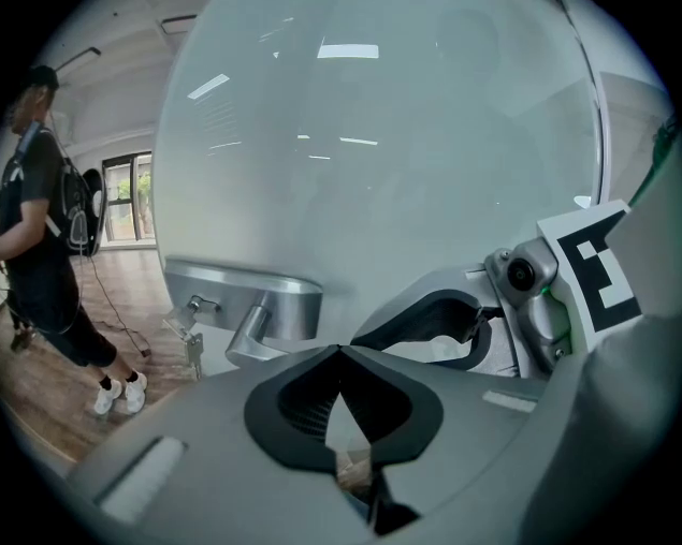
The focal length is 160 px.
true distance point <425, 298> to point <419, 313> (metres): 0.009
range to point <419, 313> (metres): 0.085
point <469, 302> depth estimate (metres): 0.075
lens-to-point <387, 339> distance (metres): 0.088
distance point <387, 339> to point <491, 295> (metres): 0.064
